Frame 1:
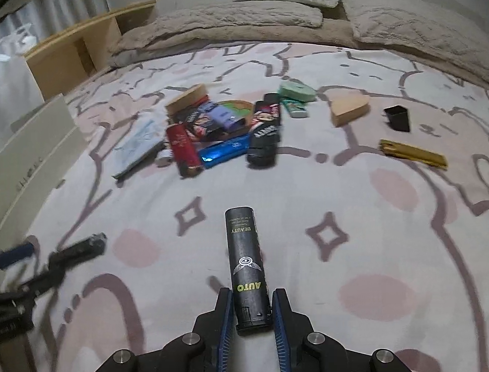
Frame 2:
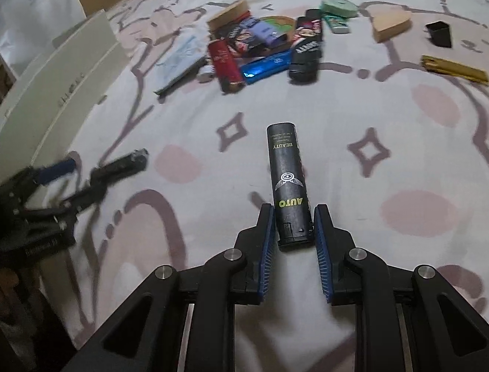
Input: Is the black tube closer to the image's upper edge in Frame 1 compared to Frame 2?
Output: no
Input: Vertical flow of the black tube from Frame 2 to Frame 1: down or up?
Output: down
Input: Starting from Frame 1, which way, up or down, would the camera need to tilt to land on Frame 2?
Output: down
